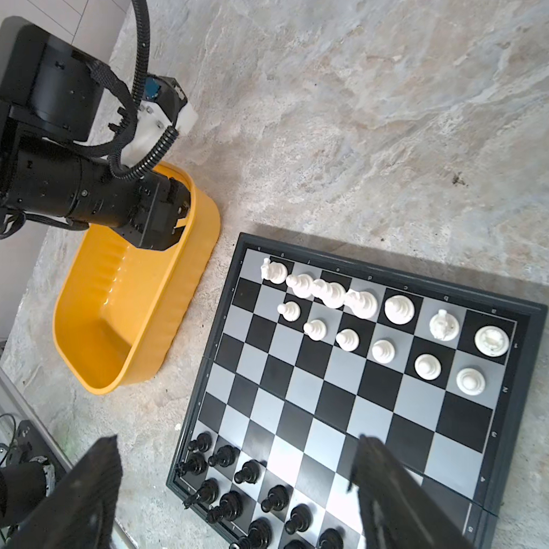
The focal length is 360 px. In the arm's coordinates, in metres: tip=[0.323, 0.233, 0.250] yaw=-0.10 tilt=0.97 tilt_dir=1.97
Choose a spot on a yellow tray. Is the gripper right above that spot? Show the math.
Yellow tray: at (126, 292)
Spot straight below the gripper: (398, 412)
Offset right in the picture ≈ -0.326 m
Offset up in the picture ≈ 0.132 m
Picture right, in the arm's axes = (cos(yaw), sin(yaw)) = (cos(-0.10), sin(-0.10)) = (0.995, -0.100)
Picture up, in the arm's axes = (-sin(yaw), cos(yaw)) = (0.100, 0.995)
Move = offset right × picture right + offset up × picture up = -0.326 × (0.995, -0.100) + 0.132 × (0.100, 0.995) = (-0.311, 0.164) m
Target = tip + move = (0.323, 0.233) + (-0.311, 0.164) = (0.012, 0.397) m
Distance to move = √((-0.311)² + 0.164²) = 0.352 m
Lined up (within 0.02 m)? 0.352 ≥ 0.02, so no
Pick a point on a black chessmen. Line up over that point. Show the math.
Black chessmen: at (298, 523)
Spot straight below the gripper: (398, 412)
Offset right in the picture ≈ -0.084 m
Offset up in the picture ≈ -0.076 m
Picture right, in the arm's axes = (cos(yaw), sin(yaw)) = (cos(-0.10), sin(-0.10)) = (0.995, -0.100)
Picture up, in the arm's axes = (-sin(yaw), cos(yaw)) = (0.100, 0.995)
Move = offset right × picture right + offset up × picture up = -0.084 × (0.995, -0.100) + (-0.076) × (0.100, 0.995) = (-0.091, -0.067) m
Target = tip + move = (0.323, 0.233) + (-0.091, -0.067) = (0.232, 0.166) m
Distance to move = √((-0.091)² + (-0.067)²) = 0.113 m
Lined up before the move (within 0.02 m)? 0.113 ≥ 0.02, so no
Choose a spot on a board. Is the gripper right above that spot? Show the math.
Board: at (287, 398)
Spot straight below the gripper: (398, 412)
Offset right in the picture ≈ -0.087 m
Offset up in the picture ≈ 0.009 m
Picture right, in the arm's axes = (cos(yaw), sin(yaw)) = (cos(-0.10), sin(-0.10)) = (0.995, -0.100)
Picture up, in the arm's axes = (-sin(yaw), cos(yaw)) = (0.100, 0.995)
Move = offset right × picture right + offset up × picture up = -0.087 × (0.995, -0.100) + 0.009 × (0.100, 0.995) = (-0.086, 0.018) m
Target = tip + move = (0.323, 0.233) + (-0.086, 0.018) = (0.237, 0.251) m
Distance to move = √((-0.086)² + 0.018²) = 0.088 m
Lined up (within 0.02 m)? 0.088 ≥ 0.02, so no
